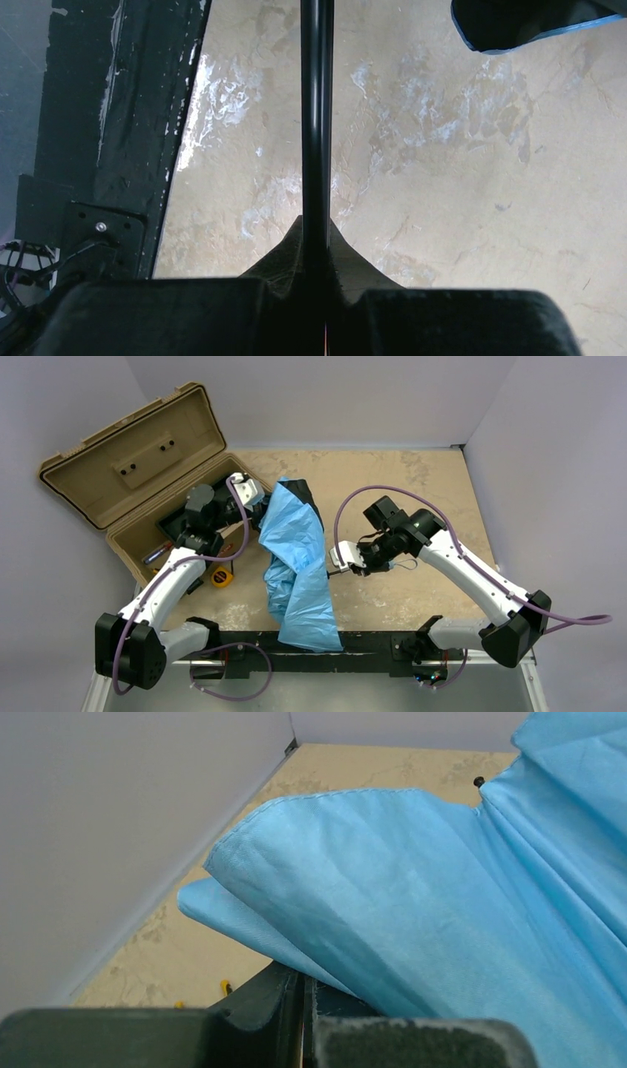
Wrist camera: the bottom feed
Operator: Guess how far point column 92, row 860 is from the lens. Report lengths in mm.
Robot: 543mm
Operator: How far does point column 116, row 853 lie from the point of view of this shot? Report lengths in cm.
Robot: 57.3cm
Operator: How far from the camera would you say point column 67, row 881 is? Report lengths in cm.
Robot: 51.9cm
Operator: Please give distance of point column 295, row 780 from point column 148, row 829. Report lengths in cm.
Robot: 32.3cm
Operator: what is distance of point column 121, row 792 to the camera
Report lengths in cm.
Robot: 56.1cm
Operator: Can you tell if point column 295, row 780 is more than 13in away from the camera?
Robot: yes
